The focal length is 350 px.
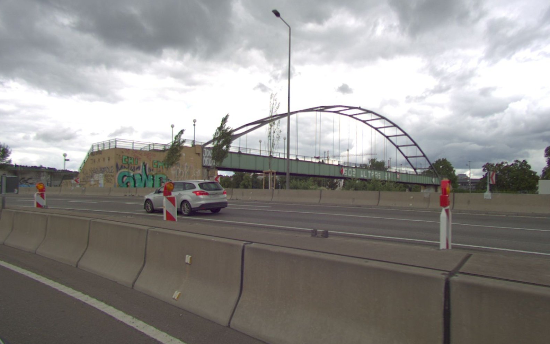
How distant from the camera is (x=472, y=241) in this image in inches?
300

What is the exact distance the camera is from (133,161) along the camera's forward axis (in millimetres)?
35018

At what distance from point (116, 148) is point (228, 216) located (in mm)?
24540

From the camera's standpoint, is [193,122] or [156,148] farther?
[156,148]

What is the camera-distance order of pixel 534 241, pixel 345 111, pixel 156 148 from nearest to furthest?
pixel 534 241 → pixel 156 148 → pixel 345 111

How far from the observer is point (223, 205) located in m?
13.0

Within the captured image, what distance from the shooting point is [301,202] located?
20.3 meters

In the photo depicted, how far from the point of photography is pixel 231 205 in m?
13.2

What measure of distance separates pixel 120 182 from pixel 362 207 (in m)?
25.8

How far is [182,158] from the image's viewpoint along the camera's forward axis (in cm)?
3899

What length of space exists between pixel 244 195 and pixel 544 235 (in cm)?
965

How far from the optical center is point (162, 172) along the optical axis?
37.2 m

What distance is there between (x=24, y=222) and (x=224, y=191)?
6335 millimetres

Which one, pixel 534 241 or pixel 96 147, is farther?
pixel 96 147

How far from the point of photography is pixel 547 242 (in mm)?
7614

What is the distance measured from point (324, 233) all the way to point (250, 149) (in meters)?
38.3

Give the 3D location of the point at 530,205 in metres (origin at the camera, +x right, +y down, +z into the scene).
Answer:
(9.86, 1.25, 13.15)

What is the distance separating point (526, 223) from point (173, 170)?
33496mm

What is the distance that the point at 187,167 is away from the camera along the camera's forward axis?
39429 mm

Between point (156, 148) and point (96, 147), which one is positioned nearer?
point (96, 147)

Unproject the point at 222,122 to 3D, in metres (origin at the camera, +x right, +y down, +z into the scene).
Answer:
(-4.29, -3.87, 28.24)

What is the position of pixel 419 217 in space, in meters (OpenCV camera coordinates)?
(5.44, 1.66, 12.84)

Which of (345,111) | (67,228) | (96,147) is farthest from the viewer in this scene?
(345,111)
